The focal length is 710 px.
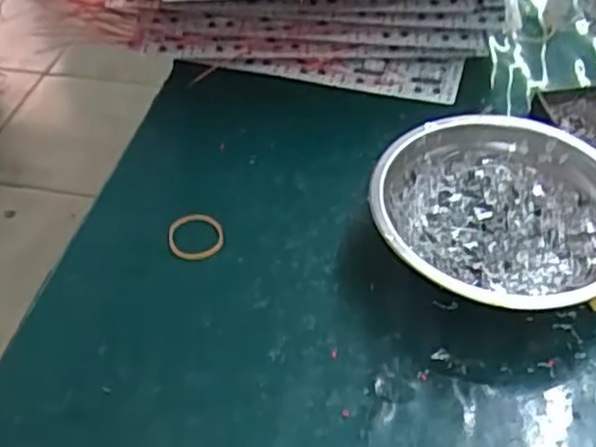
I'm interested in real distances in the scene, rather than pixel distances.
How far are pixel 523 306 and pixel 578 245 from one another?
69 millimetres

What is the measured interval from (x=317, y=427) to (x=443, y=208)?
0.138m

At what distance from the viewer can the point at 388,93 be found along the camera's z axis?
1.524 feet

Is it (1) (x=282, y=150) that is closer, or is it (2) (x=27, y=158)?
(1) (x=282, y=150)

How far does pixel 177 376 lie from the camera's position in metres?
0.323

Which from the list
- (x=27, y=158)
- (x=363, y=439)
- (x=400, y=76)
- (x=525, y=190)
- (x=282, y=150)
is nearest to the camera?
(x=363, y=439)

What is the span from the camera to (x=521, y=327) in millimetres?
338

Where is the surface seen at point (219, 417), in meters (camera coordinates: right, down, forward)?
(-0.034, 0.084, 0.309)

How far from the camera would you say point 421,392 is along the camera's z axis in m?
0.314

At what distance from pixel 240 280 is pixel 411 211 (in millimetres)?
97

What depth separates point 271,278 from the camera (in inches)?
14.06

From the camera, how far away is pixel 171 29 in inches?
20.09

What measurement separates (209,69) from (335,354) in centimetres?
25.5

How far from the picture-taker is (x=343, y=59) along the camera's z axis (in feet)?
1.554

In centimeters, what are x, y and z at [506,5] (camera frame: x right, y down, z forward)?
(13.1, -13.7, 44.4)

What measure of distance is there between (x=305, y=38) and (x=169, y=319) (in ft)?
0.732

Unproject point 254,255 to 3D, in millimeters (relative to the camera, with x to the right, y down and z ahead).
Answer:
(-22, 16, 367)

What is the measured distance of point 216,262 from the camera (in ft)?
1.212

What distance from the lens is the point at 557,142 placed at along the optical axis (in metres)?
0.370

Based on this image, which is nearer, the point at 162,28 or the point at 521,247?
the point at 521,247

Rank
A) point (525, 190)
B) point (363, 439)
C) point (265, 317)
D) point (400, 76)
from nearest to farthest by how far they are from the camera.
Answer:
point (363, 439)
point (265, 317)
point (525, 190)
point (400, 76)

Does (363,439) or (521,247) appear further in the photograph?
(521,247)

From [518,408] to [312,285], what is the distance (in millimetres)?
114
